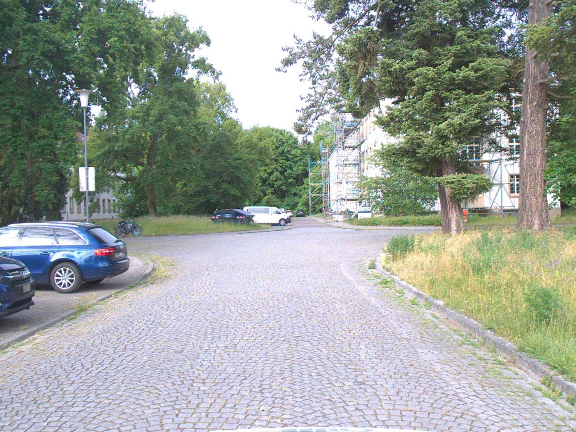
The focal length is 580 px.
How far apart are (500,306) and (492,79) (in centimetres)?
1416

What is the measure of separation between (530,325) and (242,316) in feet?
13.5

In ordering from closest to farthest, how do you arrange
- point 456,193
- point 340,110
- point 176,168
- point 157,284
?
1. point 157,284
2. point 456,193
3. point 340,110
4. point 176,168

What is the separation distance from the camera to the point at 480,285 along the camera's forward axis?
9.32m

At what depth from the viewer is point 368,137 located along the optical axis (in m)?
64.4

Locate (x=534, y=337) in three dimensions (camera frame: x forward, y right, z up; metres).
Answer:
(6.10, 2.60, -1.22)

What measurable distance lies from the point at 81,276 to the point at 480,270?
818cm

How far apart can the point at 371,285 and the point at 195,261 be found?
8.52 meters

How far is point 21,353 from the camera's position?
7246 mm

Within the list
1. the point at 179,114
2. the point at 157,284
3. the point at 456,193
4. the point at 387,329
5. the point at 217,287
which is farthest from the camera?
the point at 179,114

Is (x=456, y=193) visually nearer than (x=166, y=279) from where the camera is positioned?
No

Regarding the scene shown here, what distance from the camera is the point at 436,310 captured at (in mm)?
9301

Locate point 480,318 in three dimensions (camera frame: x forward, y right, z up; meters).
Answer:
(7.76, 2.58, -1.30)

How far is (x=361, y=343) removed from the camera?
22.5 feet

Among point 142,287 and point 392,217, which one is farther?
point 392,217

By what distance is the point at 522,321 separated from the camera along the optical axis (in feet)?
21.9

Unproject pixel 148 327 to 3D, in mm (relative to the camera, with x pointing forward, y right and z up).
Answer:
(8138, -1937, -1485)

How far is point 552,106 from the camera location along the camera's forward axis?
73.8 ft

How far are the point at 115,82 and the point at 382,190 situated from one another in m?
25.4

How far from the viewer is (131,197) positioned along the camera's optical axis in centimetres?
7240

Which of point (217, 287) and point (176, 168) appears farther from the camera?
point (176, 168)

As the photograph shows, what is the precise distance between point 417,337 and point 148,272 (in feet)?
34.0

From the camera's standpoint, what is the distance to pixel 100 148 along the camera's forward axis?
199 ft
